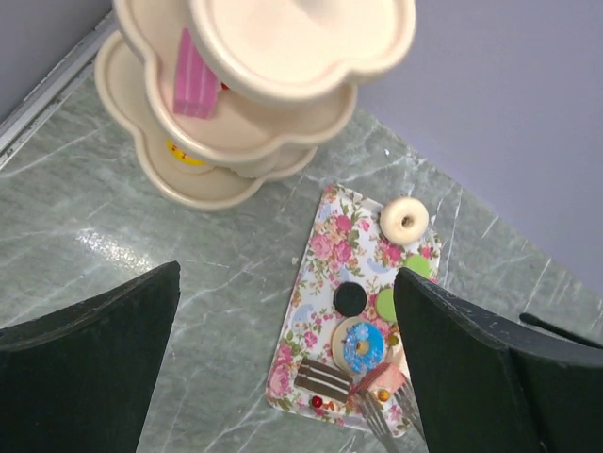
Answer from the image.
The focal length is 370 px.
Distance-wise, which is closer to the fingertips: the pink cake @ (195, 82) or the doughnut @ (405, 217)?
pink cake
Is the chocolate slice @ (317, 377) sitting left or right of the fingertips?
right
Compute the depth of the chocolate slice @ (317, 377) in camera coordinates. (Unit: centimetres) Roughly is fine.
44
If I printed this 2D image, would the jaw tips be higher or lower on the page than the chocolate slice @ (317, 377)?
higher
